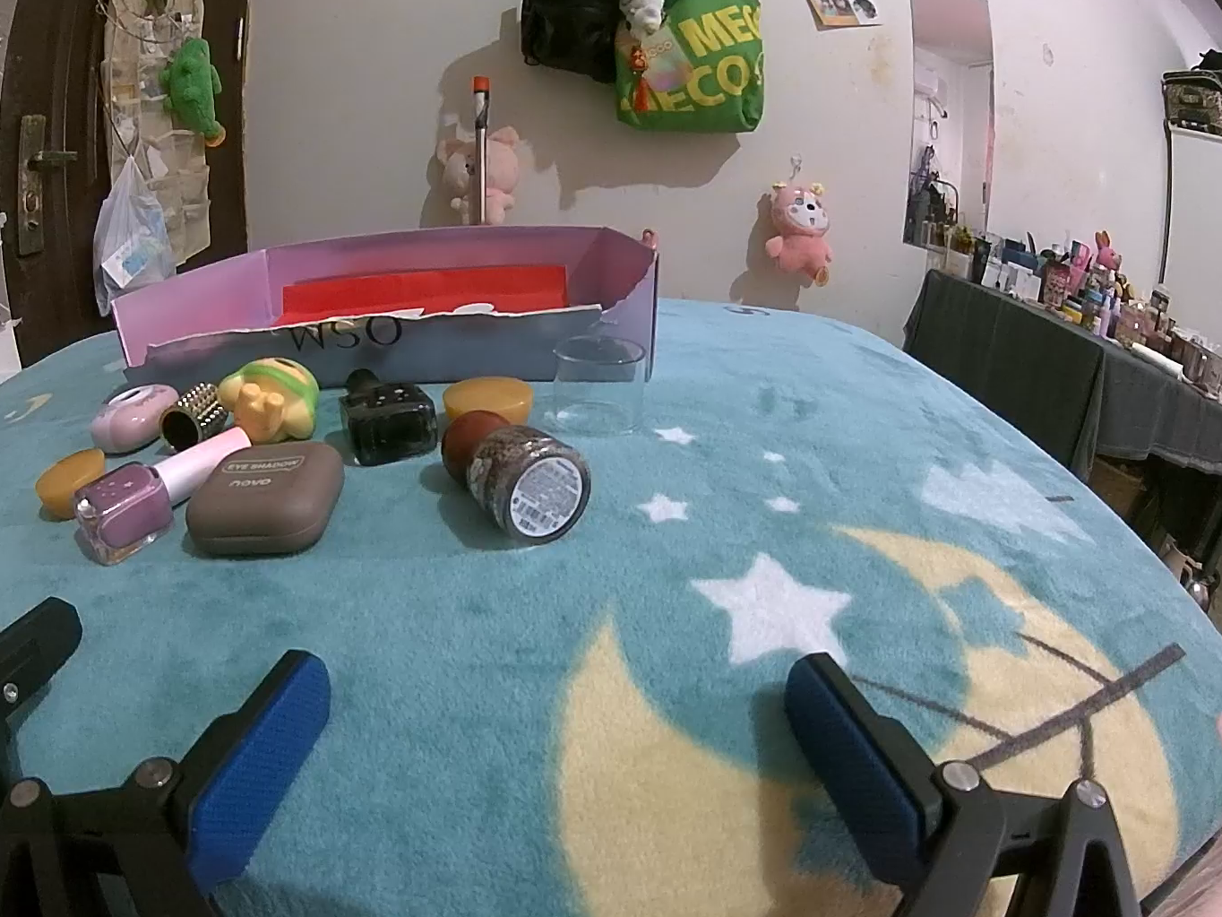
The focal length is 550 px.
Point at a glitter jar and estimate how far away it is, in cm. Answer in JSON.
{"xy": [529, 480], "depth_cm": 15.2}
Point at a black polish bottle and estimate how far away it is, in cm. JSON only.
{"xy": [389, 424], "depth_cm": 19.5}
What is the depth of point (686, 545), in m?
0.16
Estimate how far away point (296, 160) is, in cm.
109.7
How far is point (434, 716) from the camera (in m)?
0.11
